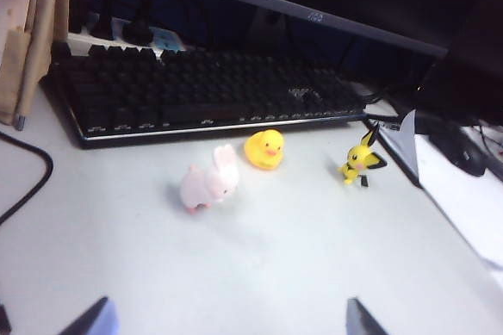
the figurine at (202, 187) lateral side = left
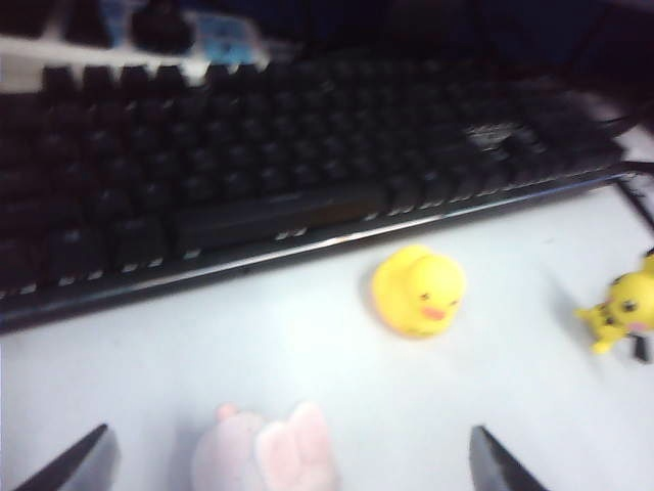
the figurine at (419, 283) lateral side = right
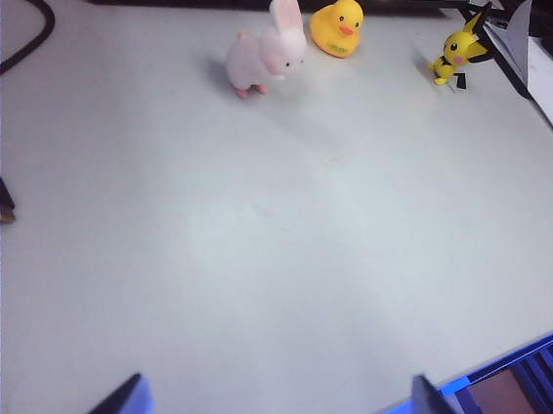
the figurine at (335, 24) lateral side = right
